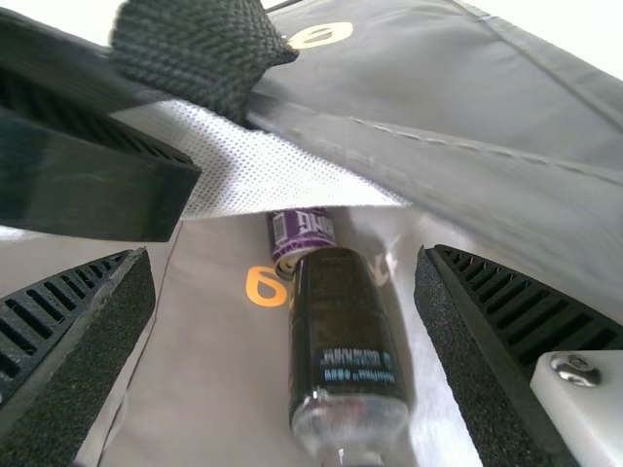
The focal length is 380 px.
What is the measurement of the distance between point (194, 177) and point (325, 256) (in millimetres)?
185

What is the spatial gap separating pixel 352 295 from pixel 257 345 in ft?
0.274

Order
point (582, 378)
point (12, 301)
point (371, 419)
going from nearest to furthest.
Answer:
point (582, 378) → point (12, 301) → point (371, 419)

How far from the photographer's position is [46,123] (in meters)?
0.075

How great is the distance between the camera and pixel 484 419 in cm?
7.2

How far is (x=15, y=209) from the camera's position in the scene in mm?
78

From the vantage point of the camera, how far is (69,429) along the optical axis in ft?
0.237

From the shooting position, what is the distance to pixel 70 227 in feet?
0.281

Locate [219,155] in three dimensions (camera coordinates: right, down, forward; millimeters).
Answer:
(-27, -23, 110)

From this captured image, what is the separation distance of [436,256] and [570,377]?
0.162ft

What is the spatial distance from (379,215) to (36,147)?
27.8 cm

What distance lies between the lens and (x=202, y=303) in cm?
29.5

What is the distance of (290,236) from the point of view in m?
0.311

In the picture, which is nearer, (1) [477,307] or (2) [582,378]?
(2) [582,378]

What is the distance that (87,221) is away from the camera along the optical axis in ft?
0.286

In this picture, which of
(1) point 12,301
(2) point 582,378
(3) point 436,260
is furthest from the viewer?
(3) point 436,260

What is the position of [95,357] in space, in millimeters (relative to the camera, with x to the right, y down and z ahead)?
(-47, 27, 82)

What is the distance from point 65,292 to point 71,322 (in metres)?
0.012

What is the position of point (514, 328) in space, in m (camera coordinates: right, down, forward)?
(0.041, 0.019, 0.076)

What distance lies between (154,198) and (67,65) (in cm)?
3.3

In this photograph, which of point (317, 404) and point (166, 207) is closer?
point (166, 207)

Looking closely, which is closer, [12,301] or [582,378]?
[582,378]

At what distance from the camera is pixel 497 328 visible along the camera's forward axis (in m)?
0.077
